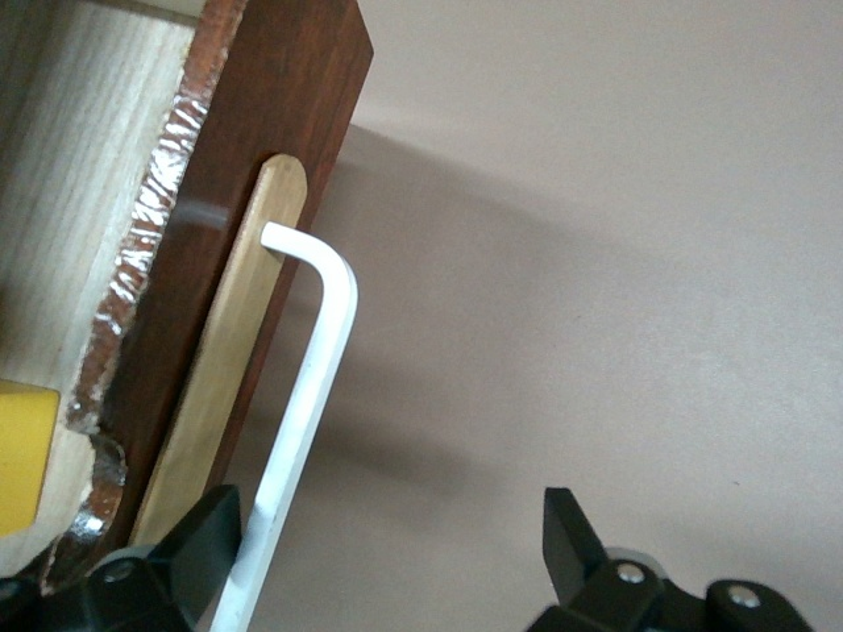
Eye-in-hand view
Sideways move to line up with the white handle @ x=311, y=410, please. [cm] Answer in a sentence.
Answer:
Laterally, the white handle @ x=311, y=410 lies away from the gripper tips by 2.2cm to the left.
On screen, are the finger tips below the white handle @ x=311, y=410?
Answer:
Yes.
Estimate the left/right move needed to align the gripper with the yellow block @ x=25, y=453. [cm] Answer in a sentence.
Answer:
I need to move sideways to line up with the yellow block @ x=25, y=453, and the move is 15.1cm to the left.
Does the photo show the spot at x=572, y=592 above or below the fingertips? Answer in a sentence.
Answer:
The spot at x=572, y=592 appears below the fingertips in the photo.
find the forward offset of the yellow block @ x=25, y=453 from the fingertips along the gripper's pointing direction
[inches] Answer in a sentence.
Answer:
The remaining forward travel before the fingers are even with the yellow block @ x=25, y=453 is 1.6in.
